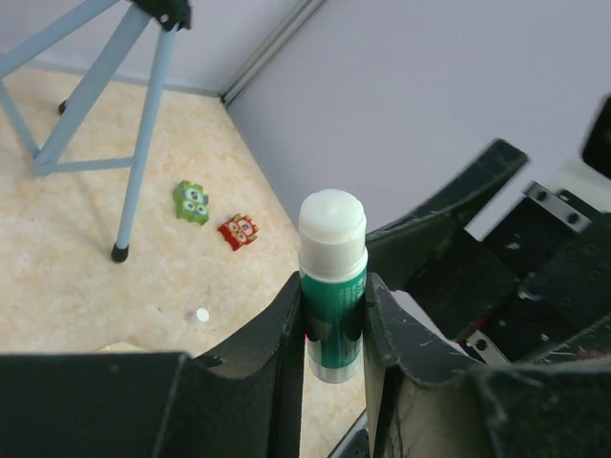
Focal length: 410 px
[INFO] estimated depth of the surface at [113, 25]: 26 inches
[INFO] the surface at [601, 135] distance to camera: 8 inches
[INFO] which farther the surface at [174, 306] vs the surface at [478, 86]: the surface at [478, 86]
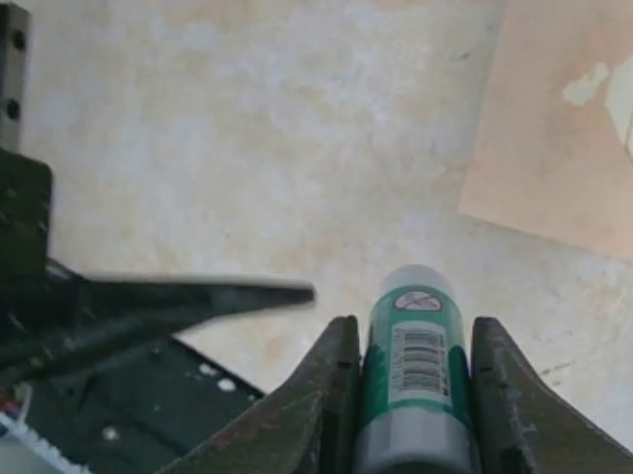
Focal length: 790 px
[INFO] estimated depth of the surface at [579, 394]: 15 inches
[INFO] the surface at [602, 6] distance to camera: 15 inches
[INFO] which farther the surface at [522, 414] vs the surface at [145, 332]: the surface at [145, 332]
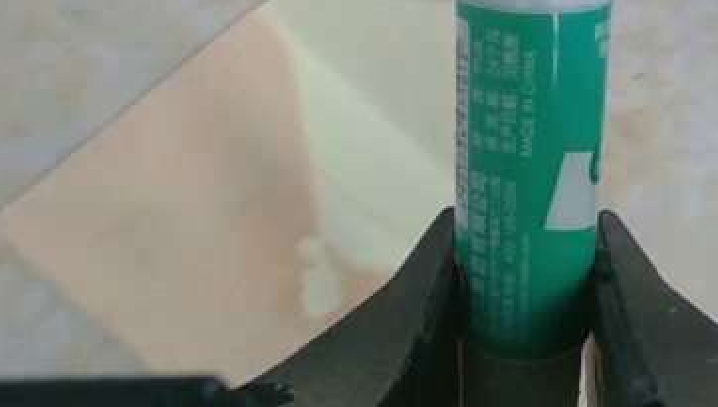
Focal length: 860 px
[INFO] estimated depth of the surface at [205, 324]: 11 inches
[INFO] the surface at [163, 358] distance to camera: 11 inches
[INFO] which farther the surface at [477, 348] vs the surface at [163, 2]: the surface at [163, 2]
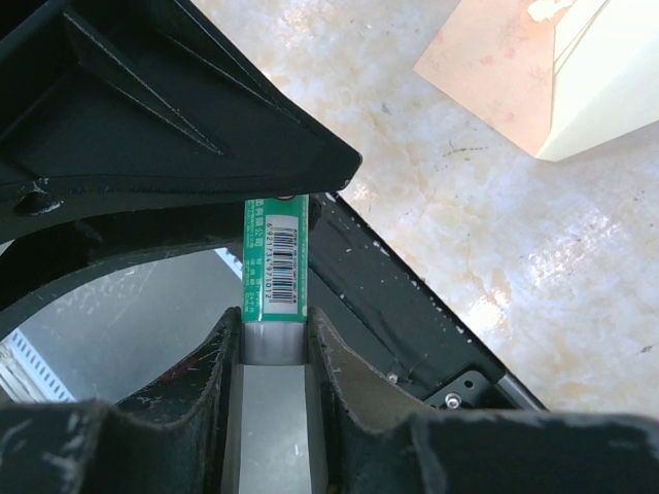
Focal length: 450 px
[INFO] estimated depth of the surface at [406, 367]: 16 inches
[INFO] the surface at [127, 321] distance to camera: 19 inches
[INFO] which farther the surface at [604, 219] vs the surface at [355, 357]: the surface at [604, 219]
